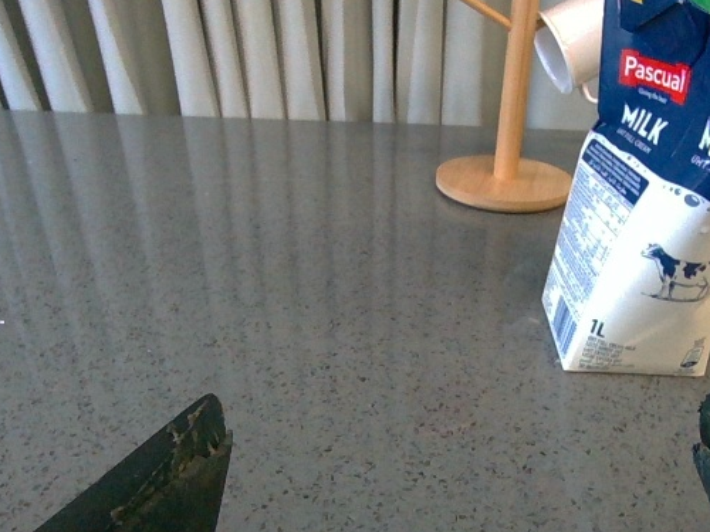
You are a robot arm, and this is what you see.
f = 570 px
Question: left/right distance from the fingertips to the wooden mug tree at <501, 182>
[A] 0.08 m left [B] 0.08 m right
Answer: B

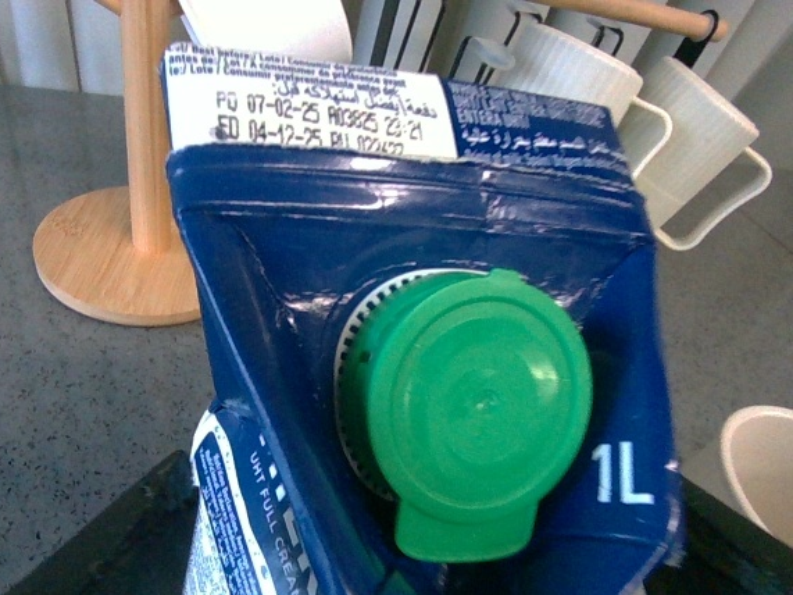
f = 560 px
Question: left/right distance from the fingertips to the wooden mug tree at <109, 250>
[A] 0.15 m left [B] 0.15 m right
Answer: A

